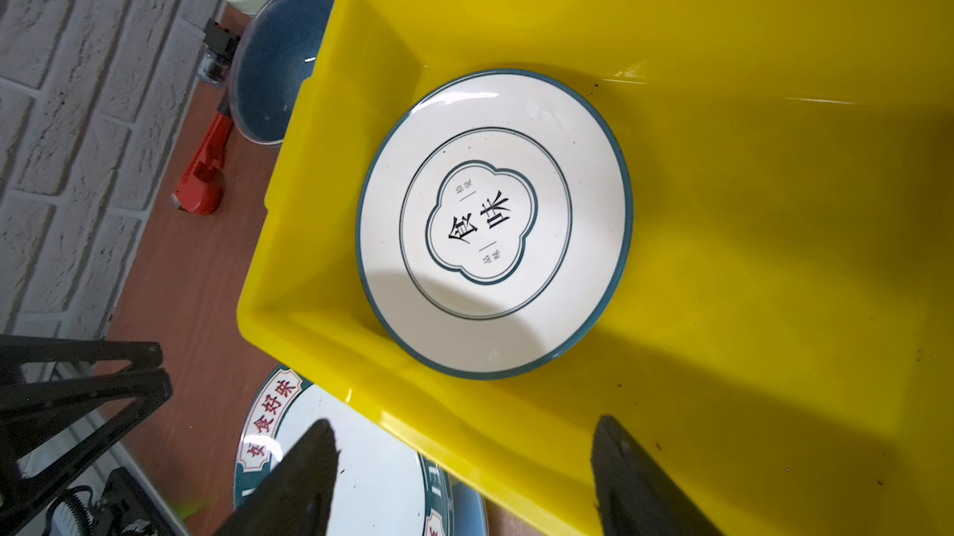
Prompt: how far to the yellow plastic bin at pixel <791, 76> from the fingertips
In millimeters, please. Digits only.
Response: 246

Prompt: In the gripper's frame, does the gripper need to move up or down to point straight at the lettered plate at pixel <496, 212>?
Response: down

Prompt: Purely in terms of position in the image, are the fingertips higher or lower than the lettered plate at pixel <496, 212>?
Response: lower

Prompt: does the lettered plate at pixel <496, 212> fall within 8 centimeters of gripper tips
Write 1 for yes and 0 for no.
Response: 0

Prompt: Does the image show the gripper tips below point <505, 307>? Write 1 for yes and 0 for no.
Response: 1

